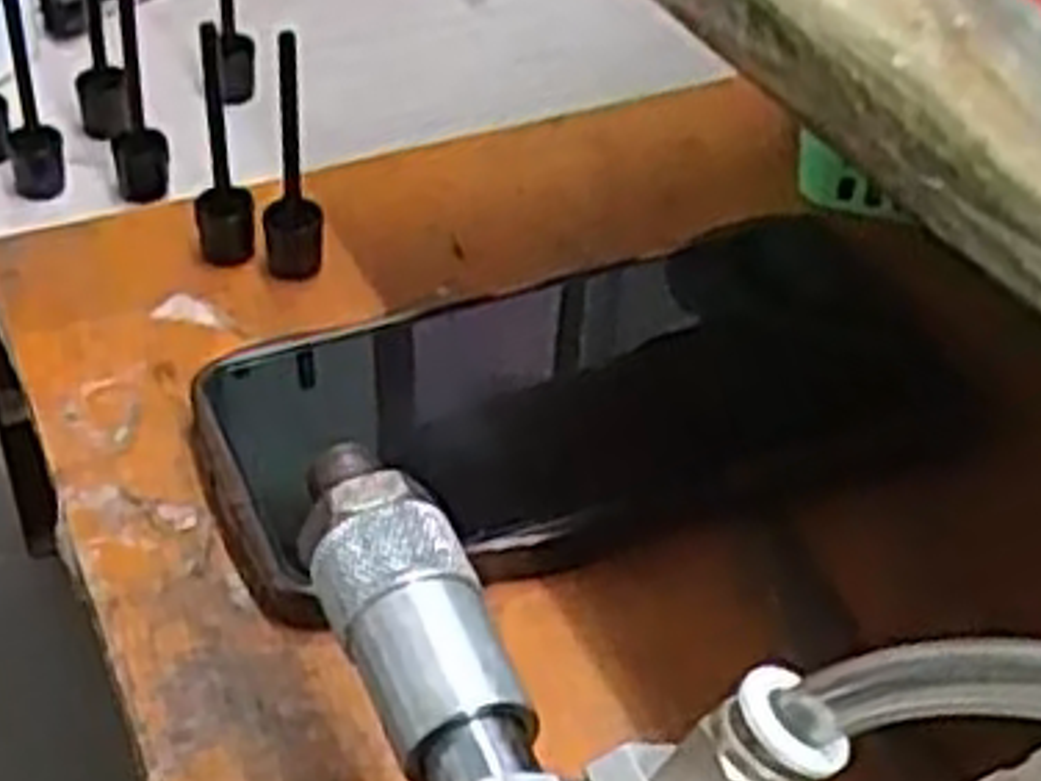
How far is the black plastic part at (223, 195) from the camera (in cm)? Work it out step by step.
Edge pixels: (213, 26), (213, 268)
Real size ≈ 6.0 cm
Size in pixels = 268 - 26 = 242 px
Focal length ≈ 1590 px
Distance = focal length * real size / size in pixels = 1590 * 6.0 / 242 = 39.4 cm
